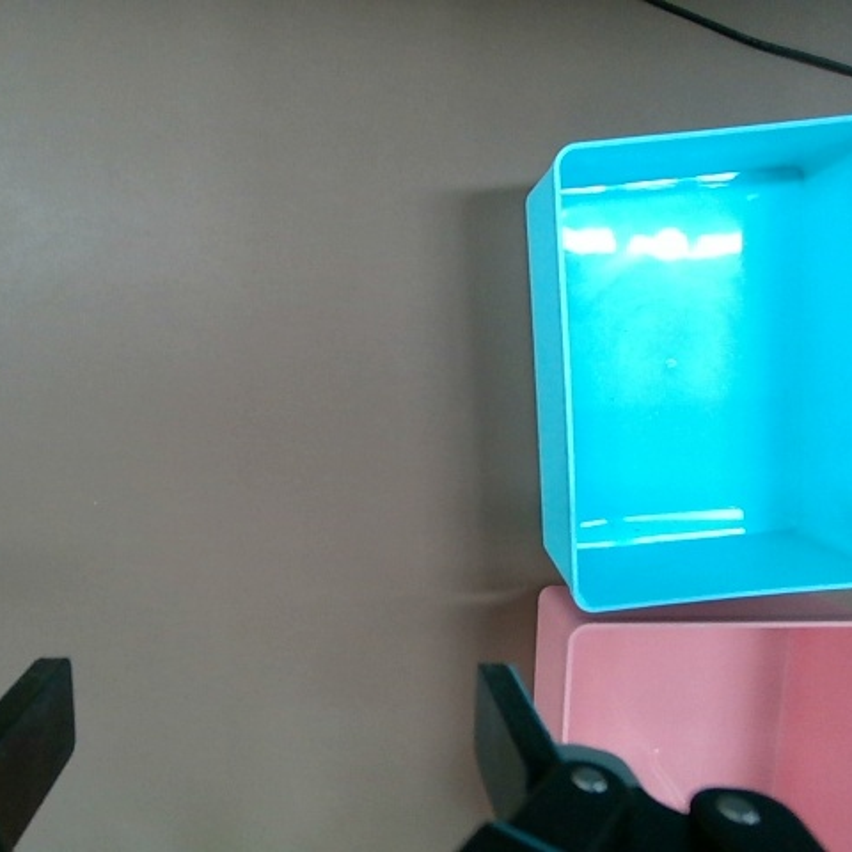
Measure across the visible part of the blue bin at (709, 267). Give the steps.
Actual size ≈ 31.4 cm
Edge pixels: (706, 131), (730, 598)
Size in pixels = sqrt((730 - 706)^2 + (598 - 131)^2) = 468 px
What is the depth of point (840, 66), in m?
0.521
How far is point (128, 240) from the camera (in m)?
0.543
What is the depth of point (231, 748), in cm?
60.3
